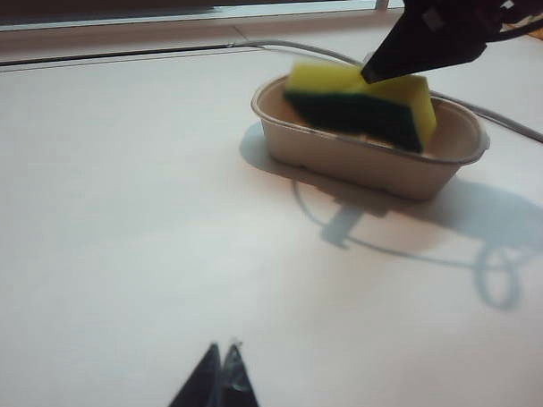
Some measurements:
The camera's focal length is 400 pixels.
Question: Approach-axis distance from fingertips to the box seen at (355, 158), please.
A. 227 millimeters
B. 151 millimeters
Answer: A

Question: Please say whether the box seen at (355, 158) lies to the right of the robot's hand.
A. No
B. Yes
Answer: B

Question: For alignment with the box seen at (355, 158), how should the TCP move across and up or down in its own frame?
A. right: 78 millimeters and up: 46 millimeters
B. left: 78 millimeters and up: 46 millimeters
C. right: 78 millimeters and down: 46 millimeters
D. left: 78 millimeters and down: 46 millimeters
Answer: C

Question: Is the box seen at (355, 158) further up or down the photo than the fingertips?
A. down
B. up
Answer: B

